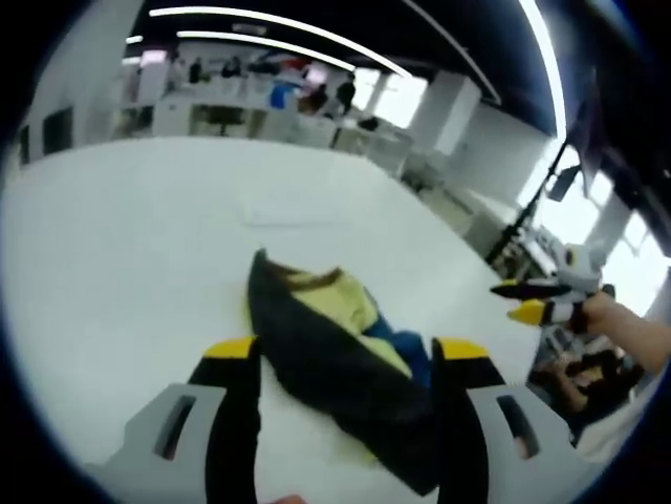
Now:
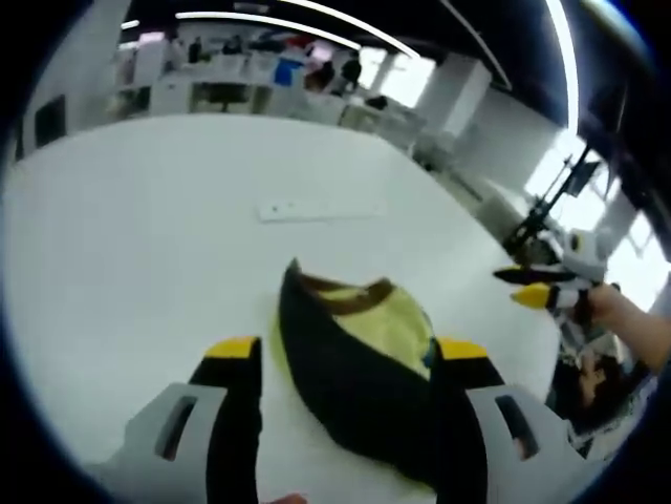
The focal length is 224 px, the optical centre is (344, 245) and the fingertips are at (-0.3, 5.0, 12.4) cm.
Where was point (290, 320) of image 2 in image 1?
[259, 300]
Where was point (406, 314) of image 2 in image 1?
[353, 295]
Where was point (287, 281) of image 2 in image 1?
[255, 269]
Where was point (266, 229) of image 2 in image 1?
[249, 230]
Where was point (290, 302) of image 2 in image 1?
[259, 286]
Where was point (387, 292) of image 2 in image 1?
[338, 277]
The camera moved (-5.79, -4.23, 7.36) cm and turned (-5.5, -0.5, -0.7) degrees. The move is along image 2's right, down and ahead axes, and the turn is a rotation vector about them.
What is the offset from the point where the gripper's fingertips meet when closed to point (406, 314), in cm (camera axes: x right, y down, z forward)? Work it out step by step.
Match in image 1: (353, 295)
Lens distortion: small
With the camera's turn undone = (353, 295) rotated by (5.5, 0.5, 0.7) degrees = (354, 273)
Parallax in x = 354 - 406 = -52 px
Pixels from centre = 354 - 344 = 10 px
Depth = (focal length * move right - pixels from centre * move ahead) / parallax = (224 * (-5.79) - 10 * 7.36) / (-52) = (-1296.96 - 73.6) / (-52) = -1370.56 / (-52) = 26.4 cm
Right of the camera: about 7.7 cm
Down from the camera: about 8.6 cm
From the fingertips = (right, down, depth) - fingertips = (7.7, 8.6, 26.4) - (-0.3, 5.0, 12.4) = (8.0, 3.6, 14.0) cm
Between the fingers? no
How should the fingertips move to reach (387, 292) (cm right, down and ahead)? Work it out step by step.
Match in image 1: (338, 277)
Lens distortion: small
With the camera's turn undone = (338, 277) rotated by (5.5, 0.5, 0.7) degrees = (340, 255)
Parallax in x = 340 - 387 = -47 px
Pixels from centre = 340 - 344 = -4 px
Depth = (focal length * move right - pixels from centre * move ahead) / parallax = (224 * (-5.79) - (-4) * 7.36) / (-47) = (-1296.96 - (-29.44)) / (-47) = -1267.52 / (-47) = 27.0 cm
Right of the camera: about 5.3 cm
Down from the camera: about 5.8 cm
From the fingertips = (right, down, depth) - fingertips = (5.3, 5.8, 27.0) - (-0.3, 5.0, 12.4) = (5.6, 0.8, 14.6) cm
Between the fingers? no
